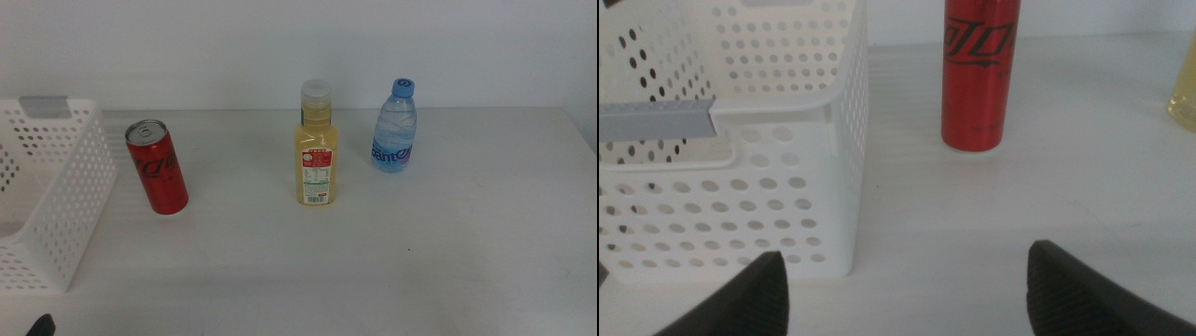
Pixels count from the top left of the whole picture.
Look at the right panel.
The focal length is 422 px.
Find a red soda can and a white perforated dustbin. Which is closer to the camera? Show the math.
Red soda can: pixel (979, 74), depth ~ 32.2 cm
White perforated dustbin: pixel (786, 187), depth ~ 22.0 cm
Depths: 22.0 < 32.2
Closer: white perforated dustbin
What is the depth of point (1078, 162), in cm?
36.4
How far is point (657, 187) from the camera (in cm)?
21.9
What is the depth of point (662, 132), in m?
0.19
